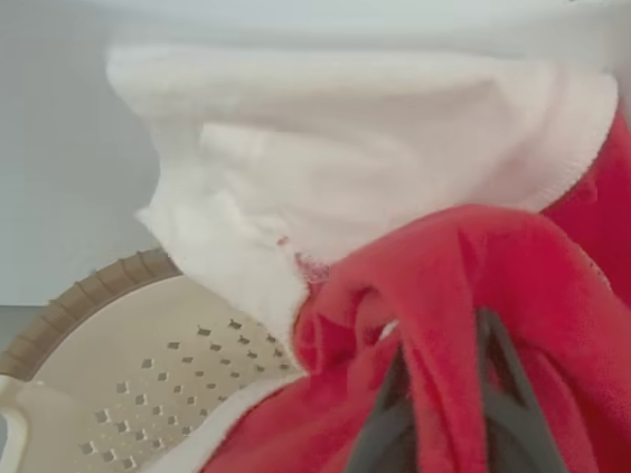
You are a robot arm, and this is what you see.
Given 8 centimeters, is the point at x=526, y=71 nearer the camera than that? No
What's the as-the-crow-flies distance from the point at x=307, y=13 to the point at x=526, y=71? 6.2 centimeters
What's the depth to the point at x=30, y=197? 24.5 centimeters
Compute the depth of the point at x=88, y=34 in camera coordinates. 16.8 centimeters
What's the distance between the point at x=469, y=84 and the point at x=88, y=34? 10.6 centimeters
Give the 3D distance separating the point at x=582, y=41 and the point at x=30, y=197. 21.4 centimeters
how far away is the point at x=307, y=13 from the camera in this shot 15.4 centimeters
Quick one: depth of the point at x=582, y=41? 13.5 centimeters
